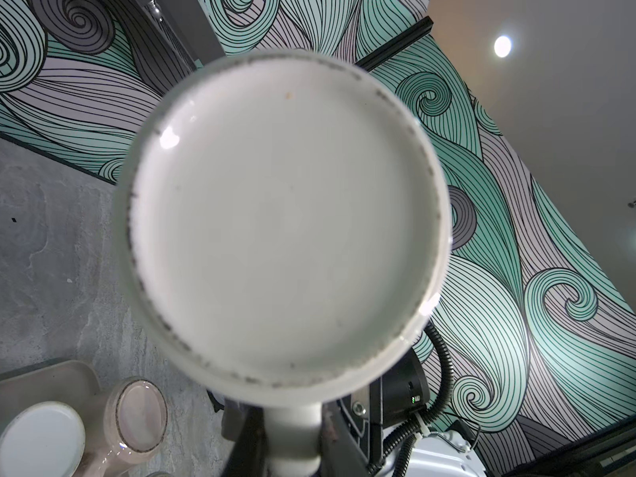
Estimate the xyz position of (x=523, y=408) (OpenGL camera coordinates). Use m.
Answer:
(0.485, -0.379, -0.678)

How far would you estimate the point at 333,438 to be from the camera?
0.065 meters

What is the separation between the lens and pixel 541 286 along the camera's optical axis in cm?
71.6

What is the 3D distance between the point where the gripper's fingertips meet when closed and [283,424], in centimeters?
2.8

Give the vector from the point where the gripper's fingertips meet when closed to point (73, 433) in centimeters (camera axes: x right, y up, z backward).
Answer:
(-21.5, -11.4, -12.7)

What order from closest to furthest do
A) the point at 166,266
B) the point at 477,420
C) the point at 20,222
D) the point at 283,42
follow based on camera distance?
the point at 166,266 → the point at 20,222 → the point at 283,42 → the point at 477,420

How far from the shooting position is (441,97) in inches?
31.68

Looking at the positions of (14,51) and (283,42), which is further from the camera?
(283,42)

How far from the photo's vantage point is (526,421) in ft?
2.212

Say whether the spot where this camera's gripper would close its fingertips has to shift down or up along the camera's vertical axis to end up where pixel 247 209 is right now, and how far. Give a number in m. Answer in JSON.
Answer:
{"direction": "up", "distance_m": 0.059}

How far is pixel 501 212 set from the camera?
0.749 m

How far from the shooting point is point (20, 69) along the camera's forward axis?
0.385 metres

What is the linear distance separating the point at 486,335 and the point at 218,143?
82.3 cm

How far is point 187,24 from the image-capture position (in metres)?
0.325

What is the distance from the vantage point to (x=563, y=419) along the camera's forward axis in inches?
26.38

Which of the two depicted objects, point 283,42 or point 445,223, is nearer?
point 445,223

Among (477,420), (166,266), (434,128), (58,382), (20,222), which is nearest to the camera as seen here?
(166,266)

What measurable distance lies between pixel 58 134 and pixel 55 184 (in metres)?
0.110

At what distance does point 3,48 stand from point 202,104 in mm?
583

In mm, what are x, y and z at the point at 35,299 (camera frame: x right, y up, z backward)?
(-396, -80, -334)

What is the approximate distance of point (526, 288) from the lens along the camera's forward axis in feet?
2.353

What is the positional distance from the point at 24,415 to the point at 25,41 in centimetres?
48.9

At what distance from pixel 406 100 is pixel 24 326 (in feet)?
3.075

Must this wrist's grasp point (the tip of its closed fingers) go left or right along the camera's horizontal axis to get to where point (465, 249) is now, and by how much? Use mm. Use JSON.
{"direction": "right", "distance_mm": 391}

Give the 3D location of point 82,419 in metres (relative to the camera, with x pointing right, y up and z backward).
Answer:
(-0.248, -0.178, -0.253)

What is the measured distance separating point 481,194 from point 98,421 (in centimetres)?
87.5

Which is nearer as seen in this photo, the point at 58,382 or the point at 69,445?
the point at 69,445
